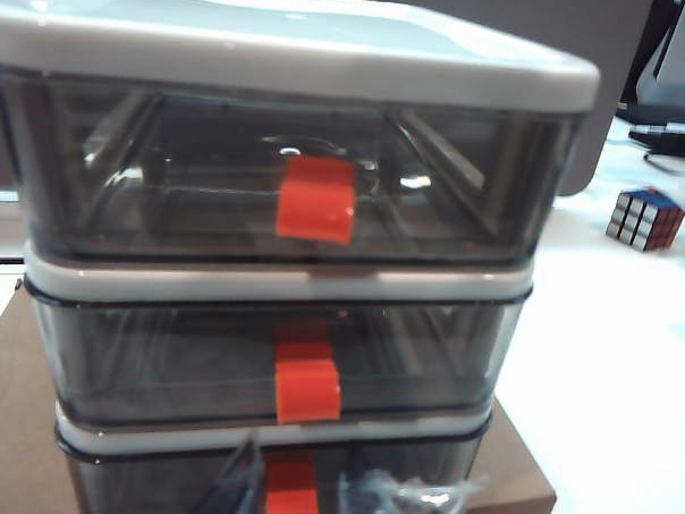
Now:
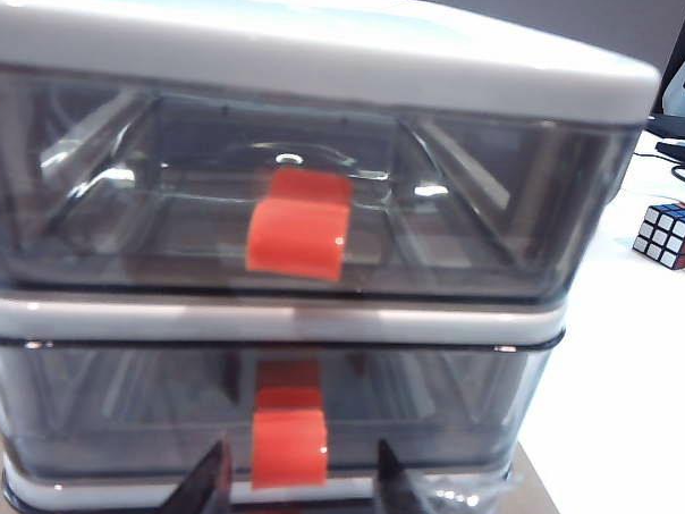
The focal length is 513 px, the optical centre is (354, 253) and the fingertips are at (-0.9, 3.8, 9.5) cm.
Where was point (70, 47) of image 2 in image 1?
[97, 59]
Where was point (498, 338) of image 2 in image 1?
[478, 294]
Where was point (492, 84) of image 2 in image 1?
[465, 83]
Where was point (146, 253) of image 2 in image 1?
[174, 229]
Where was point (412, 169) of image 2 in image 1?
[397, 159]
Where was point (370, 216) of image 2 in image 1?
[362, 203]
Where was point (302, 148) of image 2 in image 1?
[300, 140]
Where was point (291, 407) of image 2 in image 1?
[306, 358]
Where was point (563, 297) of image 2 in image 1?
[530, 259]
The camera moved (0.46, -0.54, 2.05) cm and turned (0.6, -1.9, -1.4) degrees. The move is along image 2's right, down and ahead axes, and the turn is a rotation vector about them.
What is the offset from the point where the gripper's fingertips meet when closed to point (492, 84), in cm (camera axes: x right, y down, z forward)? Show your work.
In image 1: (465, 83)
Lens distortion: small
Corrected for the turn = (465, 83) rotated by (-0.6, 1.9, 1.4) degrees = (487, 91)
Shift in y = 91 - 84 = 7 px, too small to triangulate
Depth ≈ 9.2 cm
Right of the camera = (x - centre x) * depth / focal length = (492 - 354) * 9.2 / 513 = 2.5 cm
Down from the camera = (y - centre y) * depth / focal length = (84 - 253) * 9.2 / 513 = -3.0 cm
From the fingertips = (right, down, depth) - fingertips = (2.5, -3.0, 9.2) - (-0.9, 3.8, 9.5) = (3.4, -6.8, -0.3) cm
Between the fingers? no
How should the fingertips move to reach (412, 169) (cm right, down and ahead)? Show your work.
In image 1: (397, 159)
Lens distortion: small
Corrected for the turn = (397, 159) rotated by (-0.6, 1.9, 1.4) degrees = (416, 166)
Shift in x = 416 - 412 = 4 px, too small to triangulate
Depth ≈ 10.0 cm
Right of the camera = (x - centre x) * depth / focal length = (412 - 354) * 10.0 / 513 = 1.1 cm
Down from the camera = (y - centre y) * depth / focal length = (169 - 253) * 10.0 / 513 = -1.6 cm
From the fingertips = (right, down, depth) - fingertips = (1.1, -1.6, 10.0) - (-0.9, 3.8, 9.5) = (2.0, -5.4, 0.5) cm
Between the fingers? no
